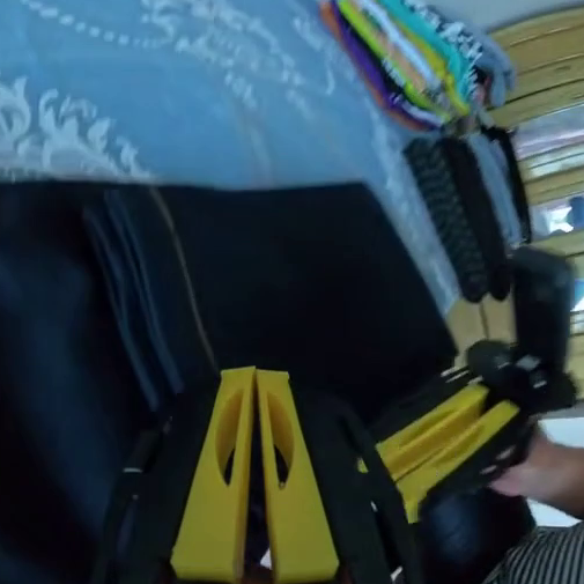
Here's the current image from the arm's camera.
### The surface at 46,362 vs the surface at 311,161, which is nearer the lens? Answer in a sentence.
Between the surface at 46,362 and the surface at 311,161, the lens is nearest to the surface at 46,362.

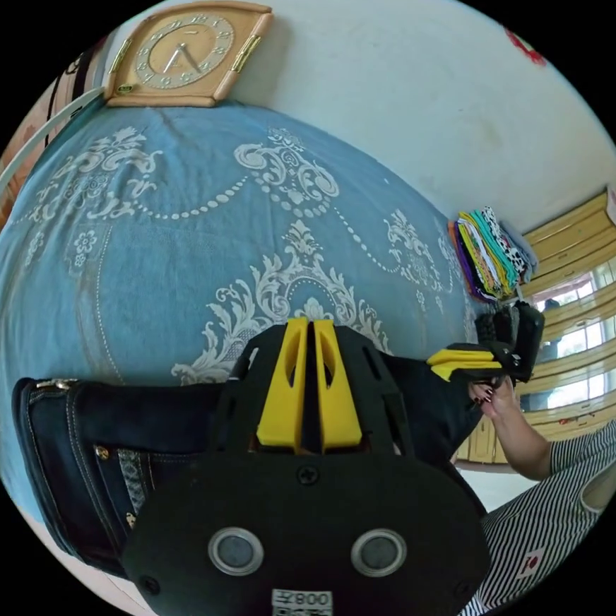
### The surface at 143,258 vs the surface at 428,167, which is nearer the lens? Answer in a sentence.
Between the surface at 143,258 and the surface at 428,167, the lens is nearest to the surface at 143,258.

